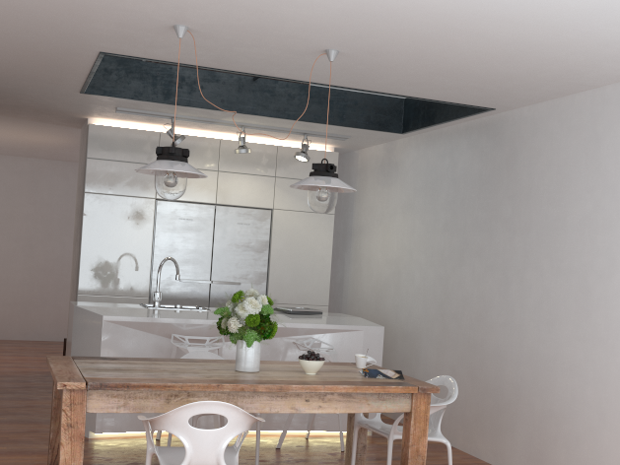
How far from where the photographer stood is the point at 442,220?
23.1 ft

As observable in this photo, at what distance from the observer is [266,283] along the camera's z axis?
27.9ft

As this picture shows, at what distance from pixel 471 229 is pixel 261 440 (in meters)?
2.23

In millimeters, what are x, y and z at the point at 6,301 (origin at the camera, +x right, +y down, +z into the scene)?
(-4132, 951, 12041)

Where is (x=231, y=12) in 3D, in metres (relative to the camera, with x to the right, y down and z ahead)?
(-0.38, -1.05, 4.24)

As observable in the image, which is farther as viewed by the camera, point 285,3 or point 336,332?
point 336,332

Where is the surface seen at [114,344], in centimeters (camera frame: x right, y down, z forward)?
(-136, 78, 612)

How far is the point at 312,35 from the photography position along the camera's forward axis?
15.0 ft

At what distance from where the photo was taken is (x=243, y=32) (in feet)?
15.1

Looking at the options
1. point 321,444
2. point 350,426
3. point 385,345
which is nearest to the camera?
point 350,426

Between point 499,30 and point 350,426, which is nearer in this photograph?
point 499,30

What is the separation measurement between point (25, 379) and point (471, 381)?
4.57 meters

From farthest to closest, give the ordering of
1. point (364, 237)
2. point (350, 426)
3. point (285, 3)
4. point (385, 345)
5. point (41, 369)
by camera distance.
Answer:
1. point (41, 369)
2. point (364, 237)
3. point (385, 345)
4. point (350, 426)
5. point (285, 3)

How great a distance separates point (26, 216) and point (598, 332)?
905 cm

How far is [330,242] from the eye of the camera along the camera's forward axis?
28.4ft

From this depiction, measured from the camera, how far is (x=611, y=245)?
5.02m

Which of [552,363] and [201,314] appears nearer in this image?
[552,363]

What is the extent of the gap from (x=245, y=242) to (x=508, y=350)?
127 inches

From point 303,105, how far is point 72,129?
2836mm

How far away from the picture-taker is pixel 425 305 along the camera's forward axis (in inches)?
284

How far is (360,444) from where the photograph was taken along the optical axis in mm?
5234

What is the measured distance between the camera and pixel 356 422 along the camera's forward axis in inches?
203
